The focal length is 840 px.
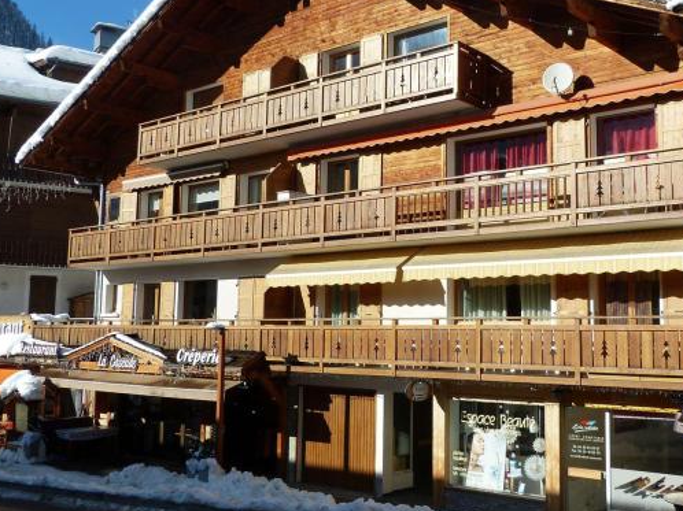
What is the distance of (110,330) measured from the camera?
78.8 ft

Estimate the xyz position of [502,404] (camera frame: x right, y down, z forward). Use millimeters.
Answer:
(3382, 3134, 17611)

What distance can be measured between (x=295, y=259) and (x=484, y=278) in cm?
549

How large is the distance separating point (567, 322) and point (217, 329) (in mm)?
7400

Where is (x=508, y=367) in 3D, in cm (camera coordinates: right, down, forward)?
(319, 215, 1605)

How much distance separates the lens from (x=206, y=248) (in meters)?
23.3

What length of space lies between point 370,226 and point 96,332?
10.0 meters

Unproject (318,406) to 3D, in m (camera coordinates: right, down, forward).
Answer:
(-0.54, 3.72, 21.19)

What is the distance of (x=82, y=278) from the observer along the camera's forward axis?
3815 cm

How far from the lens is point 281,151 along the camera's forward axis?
76.4 feet

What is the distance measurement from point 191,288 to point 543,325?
12.7 metres

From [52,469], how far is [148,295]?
21.8 feet

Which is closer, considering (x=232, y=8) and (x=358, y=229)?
(x=358, y=229)

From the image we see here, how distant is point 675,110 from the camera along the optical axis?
15.9m

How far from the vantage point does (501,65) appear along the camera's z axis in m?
18.9

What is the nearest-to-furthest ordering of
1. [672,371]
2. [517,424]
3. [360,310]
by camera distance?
[672,371] → [517,424] → [360,310]

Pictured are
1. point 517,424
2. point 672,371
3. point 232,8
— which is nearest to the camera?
point 672,371

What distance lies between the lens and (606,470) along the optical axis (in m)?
15.8

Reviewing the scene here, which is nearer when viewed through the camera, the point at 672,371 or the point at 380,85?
the point at 672,371

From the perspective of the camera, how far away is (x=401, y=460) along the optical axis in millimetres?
20350

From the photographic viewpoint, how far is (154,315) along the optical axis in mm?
26477

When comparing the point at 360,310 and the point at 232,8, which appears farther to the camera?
the point at 232,8

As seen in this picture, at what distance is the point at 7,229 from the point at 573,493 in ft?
91.2
